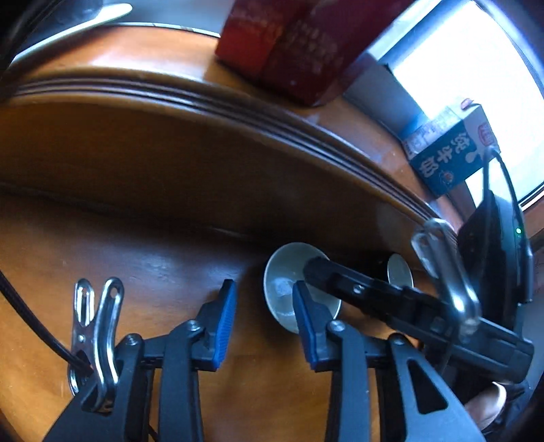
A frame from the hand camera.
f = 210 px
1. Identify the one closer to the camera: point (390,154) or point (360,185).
Point (360,185)
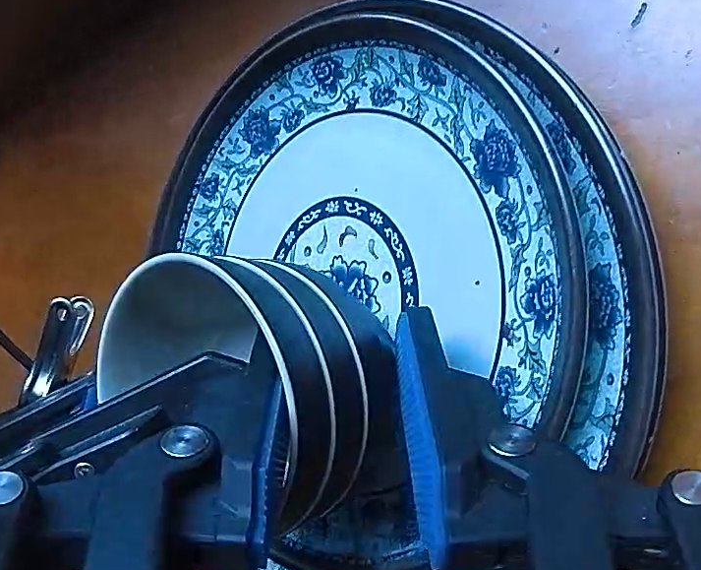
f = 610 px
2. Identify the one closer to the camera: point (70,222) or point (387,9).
Point (387,9)
